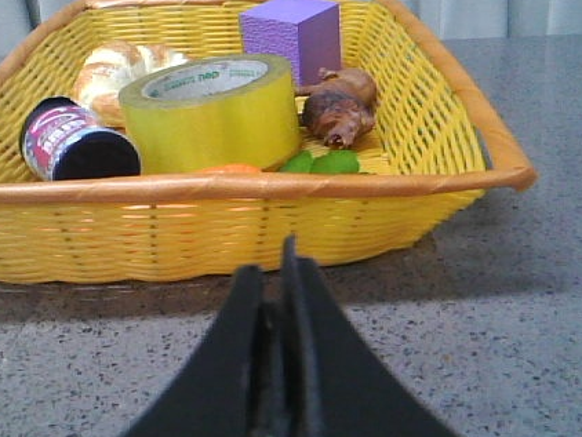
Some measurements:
Q1. Which way, right or left, should the croissant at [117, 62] be pushed, as seen from the camera, to bring it to the middle of the picture?
A1. Right.

Q2. Quick one: tapping the tape to move it farther from the croissant. left or right side, as seen in the image?
A2. Left.

